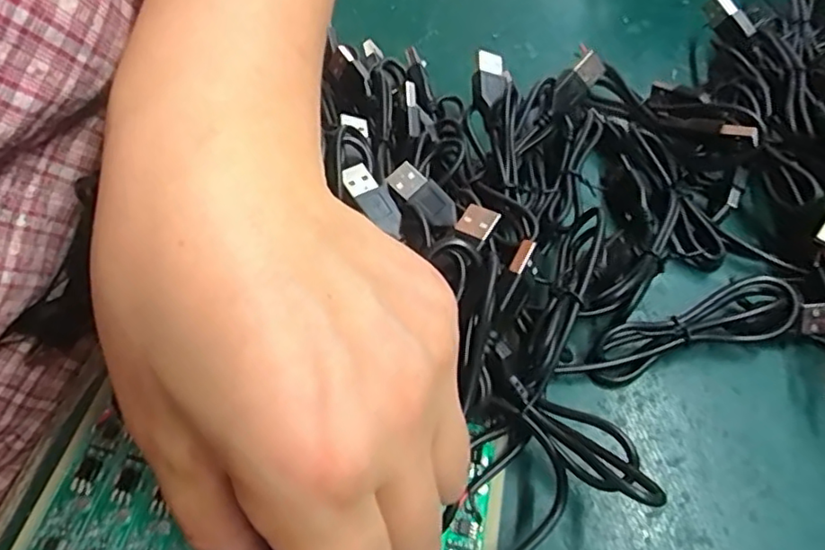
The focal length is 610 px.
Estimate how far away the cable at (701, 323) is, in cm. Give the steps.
Opposite edges: (555, 371), (800, 295)
Actual size ≈ 9.5 cm
Size in pixels = √((800 - 555)² + (371 - 295)²) = 257 px
Distance from the camera = focal length · actual size / size in pixels = 610 · 9.5 / 257 = 22.5 cm
